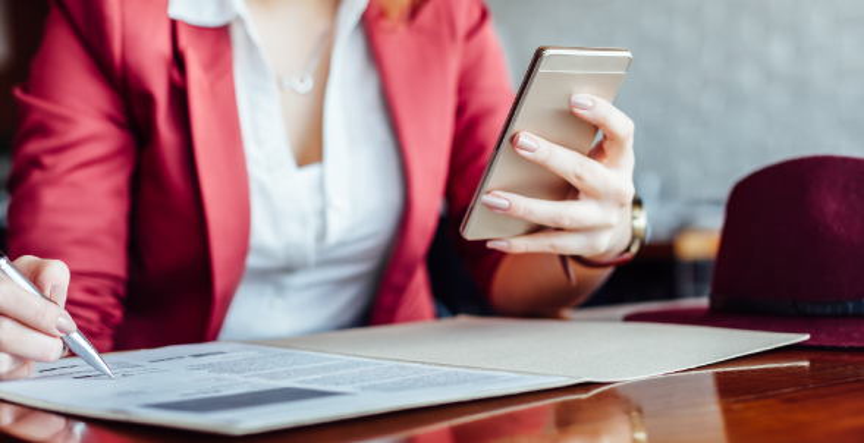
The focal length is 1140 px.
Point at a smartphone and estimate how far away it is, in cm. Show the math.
Location: (547, 125)
Opposite edges: (477, 239), (594, 49)
Size in pixels = sqrt((594 - 477)^2 + (239 - 49)^2) = 223 px
Actual size: about 13.2 cm
Depth = focal length * actual size / size in pixels = 1140 * 13.2 / 223 = 67.5 cm
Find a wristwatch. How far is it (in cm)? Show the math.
Location: (625, 255)
Opposite edges: (568, 279), (647, 220)
Size in pixels = sqrt((647 - 568)^2 + (279 - 220)^2) = 99 px
Actual size: about 6.8 cm
Depth = focal length * actual size / size in pixels = 1140 * 6.8 / 99 = 78.3 cm
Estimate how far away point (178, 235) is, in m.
0.847
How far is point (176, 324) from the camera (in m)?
0.863
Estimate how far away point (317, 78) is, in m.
0.928
